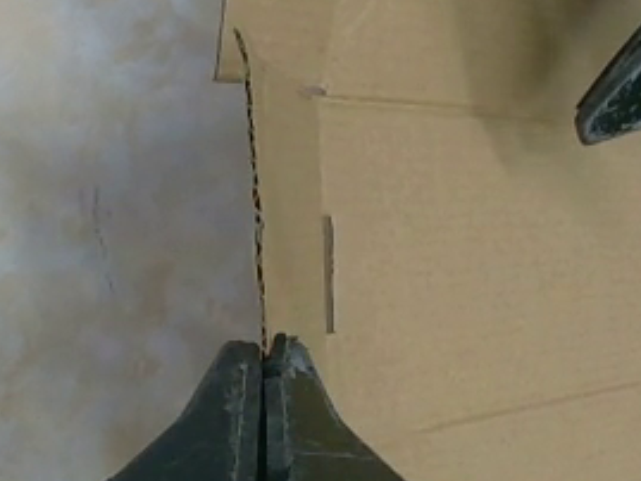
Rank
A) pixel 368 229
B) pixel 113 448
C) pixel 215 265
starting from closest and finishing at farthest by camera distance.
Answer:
pixel 368 229, pixel 113 448, pixel 215 265

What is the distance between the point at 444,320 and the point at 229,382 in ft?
0.467

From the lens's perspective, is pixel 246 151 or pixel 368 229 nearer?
pixel 368 229

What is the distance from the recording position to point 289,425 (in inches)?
4.18

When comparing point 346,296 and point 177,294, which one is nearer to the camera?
point 346,296

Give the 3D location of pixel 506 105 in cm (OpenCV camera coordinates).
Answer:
(5.2, -3.8, 26.7)

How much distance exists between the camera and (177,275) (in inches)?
11.87

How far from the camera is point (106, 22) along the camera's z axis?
31.6 centimetres

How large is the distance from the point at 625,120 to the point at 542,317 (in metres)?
0.061

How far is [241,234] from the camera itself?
31.3cm

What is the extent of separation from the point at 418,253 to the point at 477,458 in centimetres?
6.3

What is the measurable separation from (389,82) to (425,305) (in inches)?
2.38

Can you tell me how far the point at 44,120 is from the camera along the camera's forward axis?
0.299m

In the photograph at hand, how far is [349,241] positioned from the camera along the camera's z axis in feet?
0.781

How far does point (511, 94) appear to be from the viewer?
0.267m

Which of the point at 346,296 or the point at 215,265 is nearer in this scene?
the point at 346,296

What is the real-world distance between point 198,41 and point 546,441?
0.578 feet

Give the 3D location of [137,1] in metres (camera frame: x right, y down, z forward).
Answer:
(-0.064, -0.083, 0.322)

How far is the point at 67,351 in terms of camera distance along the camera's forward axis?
283 millimetres

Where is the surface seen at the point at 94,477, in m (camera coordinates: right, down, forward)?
(-0.068, 0.071, 0.276)

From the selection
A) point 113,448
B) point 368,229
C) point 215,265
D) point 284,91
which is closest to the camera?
point 284,91

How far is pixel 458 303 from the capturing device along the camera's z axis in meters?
0.260

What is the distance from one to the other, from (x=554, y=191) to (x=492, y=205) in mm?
26
